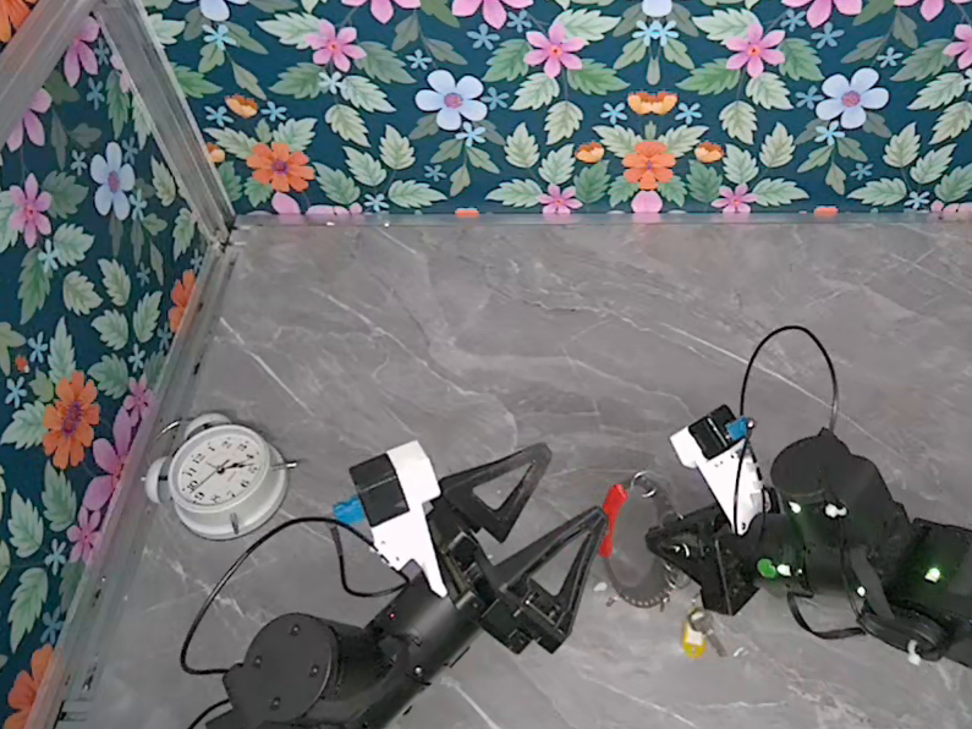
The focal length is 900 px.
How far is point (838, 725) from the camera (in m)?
0.828
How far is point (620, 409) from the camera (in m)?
1.044
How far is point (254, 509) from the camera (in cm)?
93.4
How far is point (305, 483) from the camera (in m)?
0.982
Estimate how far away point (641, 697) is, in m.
0.843
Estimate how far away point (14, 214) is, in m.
0.863
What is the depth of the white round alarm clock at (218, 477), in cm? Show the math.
Physical span ≈ 12.1 cm
Endpoints: (198, 533), (237, 421)
Span in pixels = √((237 - 198)² + (533 - 421)²) = 119 px
Distance from the camera = focal length × physical span / span in pixels = 900 × 12.1 / 119 = 91.5 cm
